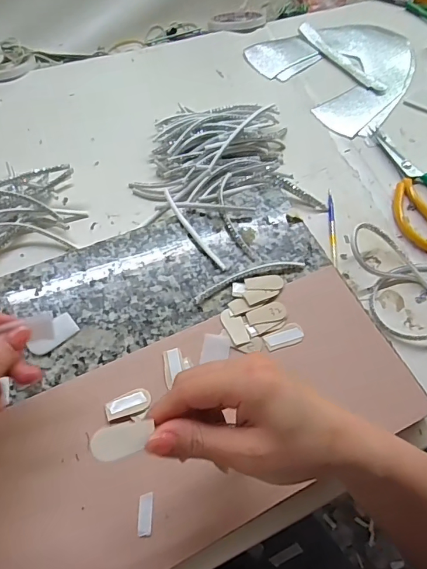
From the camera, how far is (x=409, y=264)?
1.520ft

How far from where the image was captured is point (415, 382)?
0.390 m

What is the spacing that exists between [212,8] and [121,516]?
72.6 cm

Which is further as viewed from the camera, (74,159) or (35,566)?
(74,159)

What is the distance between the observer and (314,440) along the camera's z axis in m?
0.238

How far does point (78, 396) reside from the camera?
13.81 inches

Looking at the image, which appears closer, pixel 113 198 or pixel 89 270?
pixel 89 270

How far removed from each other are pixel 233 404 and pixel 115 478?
14.7 centimetres

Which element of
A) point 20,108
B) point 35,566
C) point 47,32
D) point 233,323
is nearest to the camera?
point 35,566

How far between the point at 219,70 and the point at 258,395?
50.8 cm

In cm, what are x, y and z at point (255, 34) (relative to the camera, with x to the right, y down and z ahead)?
(6.4, -38.0, 64.0)

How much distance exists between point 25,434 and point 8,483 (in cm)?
3.5

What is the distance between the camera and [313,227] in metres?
0.484

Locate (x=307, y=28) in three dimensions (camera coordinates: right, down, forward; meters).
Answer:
(0.144, -0.393, 0.648)

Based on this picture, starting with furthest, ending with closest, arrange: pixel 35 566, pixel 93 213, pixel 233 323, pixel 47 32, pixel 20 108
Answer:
pixel 47 32 → pixel 20 108 → pixel 93 213 → pixel 233 323 → pixel 35 566

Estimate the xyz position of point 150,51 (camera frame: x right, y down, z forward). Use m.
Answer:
(-0.092, -0.339, 0.608)

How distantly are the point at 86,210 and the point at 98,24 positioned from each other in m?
0.345

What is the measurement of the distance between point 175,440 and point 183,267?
205 mm

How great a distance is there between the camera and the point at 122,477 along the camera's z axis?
13.02 inches

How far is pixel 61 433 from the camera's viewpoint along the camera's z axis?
1.110ft

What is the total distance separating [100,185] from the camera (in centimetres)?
49.3

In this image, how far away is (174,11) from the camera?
66.1cm

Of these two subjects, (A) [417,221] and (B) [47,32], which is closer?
(A) [417,221]
